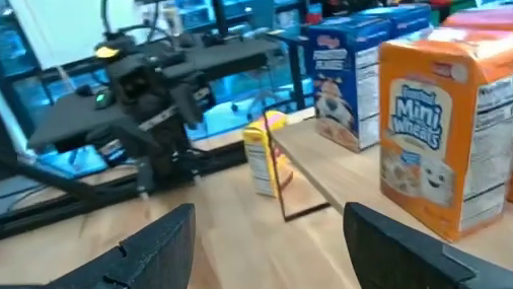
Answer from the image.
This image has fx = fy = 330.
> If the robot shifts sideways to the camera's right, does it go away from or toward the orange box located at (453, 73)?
toward
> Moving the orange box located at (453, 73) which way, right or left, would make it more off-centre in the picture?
right
